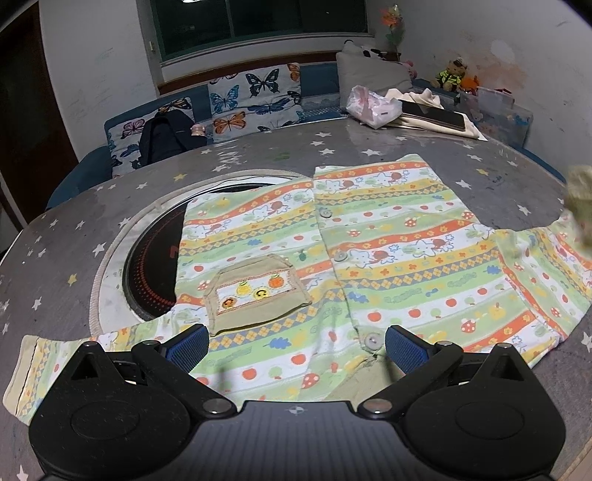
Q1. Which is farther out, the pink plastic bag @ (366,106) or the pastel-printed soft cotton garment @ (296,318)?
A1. The pink plastic bag, by depth.

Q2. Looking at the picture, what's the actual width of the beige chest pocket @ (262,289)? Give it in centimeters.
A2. Maybe 8.4 cm.

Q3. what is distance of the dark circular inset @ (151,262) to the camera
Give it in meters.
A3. 0.284 m, roughly.

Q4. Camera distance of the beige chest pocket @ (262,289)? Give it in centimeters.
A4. 23.1 cm from the camera.

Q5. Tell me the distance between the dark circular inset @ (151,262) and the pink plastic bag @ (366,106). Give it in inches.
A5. Straight line: 19.1 in.

